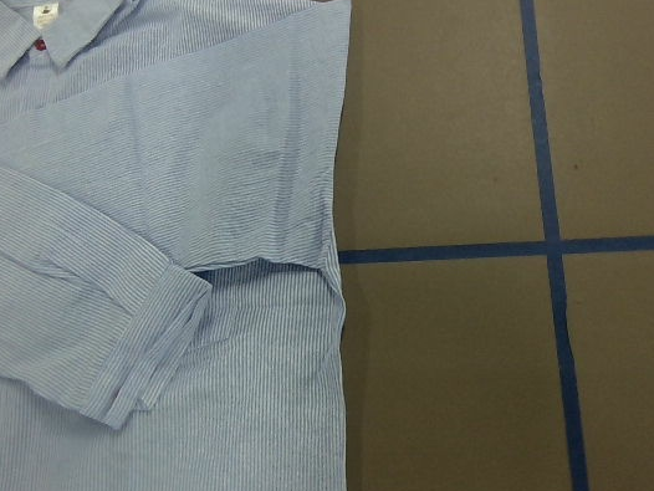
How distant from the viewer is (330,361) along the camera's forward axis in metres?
0.384

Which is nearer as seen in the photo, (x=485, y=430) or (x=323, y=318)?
(x=485, y=430)

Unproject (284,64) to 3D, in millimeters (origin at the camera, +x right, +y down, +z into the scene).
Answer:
(-34, -144, 455)

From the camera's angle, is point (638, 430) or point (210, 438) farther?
point (210, 438)

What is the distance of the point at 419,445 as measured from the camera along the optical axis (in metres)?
0.366

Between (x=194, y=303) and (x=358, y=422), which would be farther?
(x=194, y=303)

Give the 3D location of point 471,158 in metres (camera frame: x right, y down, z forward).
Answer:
(0.103, -0.062, 0.409)

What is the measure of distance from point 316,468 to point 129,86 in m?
0.332

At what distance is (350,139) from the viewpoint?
0.431 metres

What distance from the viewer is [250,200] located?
16.57 inches

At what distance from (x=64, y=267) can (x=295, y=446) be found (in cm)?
21.8

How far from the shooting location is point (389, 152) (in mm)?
422

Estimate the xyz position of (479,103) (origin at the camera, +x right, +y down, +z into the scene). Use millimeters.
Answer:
(112, -104, 420)

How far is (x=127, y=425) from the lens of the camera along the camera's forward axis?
1.285 feet

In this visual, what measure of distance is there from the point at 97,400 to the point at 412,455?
209mm

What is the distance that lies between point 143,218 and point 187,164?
5.2 cm

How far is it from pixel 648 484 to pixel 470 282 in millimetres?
156

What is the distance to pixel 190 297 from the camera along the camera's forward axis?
0.405m

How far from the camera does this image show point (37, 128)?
48.0cm

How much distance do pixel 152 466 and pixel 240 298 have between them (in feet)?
0.413

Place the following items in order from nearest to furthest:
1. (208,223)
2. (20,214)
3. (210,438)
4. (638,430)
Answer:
(638,430)
(210,438)
(208,223)
(20,214)

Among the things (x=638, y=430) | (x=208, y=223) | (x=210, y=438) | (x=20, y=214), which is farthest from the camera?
(x=20, y=214)

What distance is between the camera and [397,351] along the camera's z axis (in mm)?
383
